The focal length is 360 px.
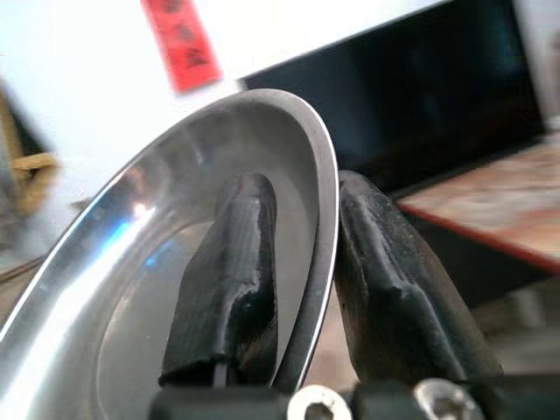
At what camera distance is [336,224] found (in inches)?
2.92

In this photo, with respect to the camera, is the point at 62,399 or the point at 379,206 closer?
the point at 379,206

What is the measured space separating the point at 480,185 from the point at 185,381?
3.037 feet

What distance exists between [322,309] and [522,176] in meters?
0.984

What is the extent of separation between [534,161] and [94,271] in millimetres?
971

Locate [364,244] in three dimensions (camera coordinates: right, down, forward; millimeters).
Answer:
(16, 7, 66)

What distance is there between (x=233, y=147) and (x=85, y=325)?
13.0 cm

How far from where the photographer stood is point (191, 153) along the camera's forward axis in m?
0.197

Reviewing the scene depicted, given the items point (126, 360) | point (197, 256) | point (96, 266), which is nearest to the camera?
point (197, 256)

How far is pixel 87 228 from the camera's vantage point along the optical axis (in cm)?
21.3

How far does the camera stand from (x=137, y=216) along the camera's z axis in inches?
8.45

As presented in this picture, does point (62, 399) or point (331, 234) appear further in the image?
point (62, 399)

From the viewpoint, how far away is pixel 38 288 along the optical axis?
0.661ft

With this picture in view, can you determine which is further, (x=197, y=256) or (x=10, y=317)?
(x=10, y=317)

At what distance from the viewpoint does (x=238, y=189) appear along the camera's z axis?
82 millimetres

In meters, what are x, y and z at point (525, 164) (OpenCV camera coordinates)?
(0.592, -0.102, 0.840)

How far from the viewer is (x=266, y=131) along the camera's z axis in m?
0.150

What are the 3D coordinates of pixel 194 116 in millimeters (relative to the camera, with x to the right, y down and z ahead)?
(-45, -47, 183)

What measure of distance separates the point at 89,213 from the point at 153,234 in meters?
0.042

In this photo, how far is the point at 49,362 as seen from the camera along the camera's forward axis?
0.185 meters

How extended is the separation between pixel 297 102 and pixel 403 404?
10.0cm

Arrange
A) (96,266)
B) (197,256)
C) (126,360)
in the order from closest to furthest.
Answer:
(197,256) → (126,360) → (96,266)

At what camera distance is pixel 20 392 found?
175 mm
